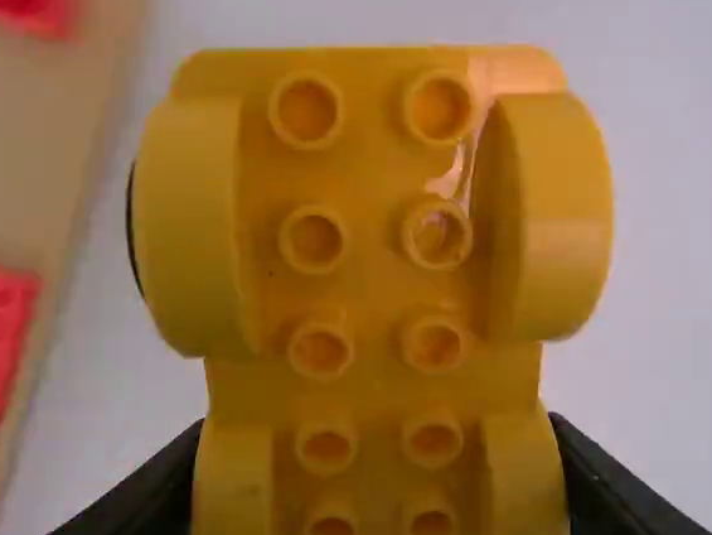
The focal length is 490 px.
Operator: Is the surface at [640, 366] nearer the camera than the surface at [117, 162], or is it the reverse?
Robot: The surface at [117, 162].
Operator: How far into the scene is the surface at [101, 152], counting from the camera? No need to be exact. Say it as you would aloud.
Robot: Two hundred fifteen millimetres.
Operator: Looking at this photo, what's the depth of the surface at [503, 294]? No need to be exact. Say it as you would aloud.
Robot: Sixty-six millimetres.
Operator: What's the z-distance of the surface at [92, 400] from the camera? No need to be exact. Say it as you would aloud.
Robot: Two hundred twenty-five millimetres.
Operator: Please compare the surface at [600, 351] and the surface at [570, 261] and say which is nearer to the camera.
Robot: The surface at [570, 261].
Operator: I'm wondering how far the surface at [600, 351] is from the surface at [570, 261]. No need to be exact. Say it as you would aloud.
Robot: Two hundred twenty-six millimetres.
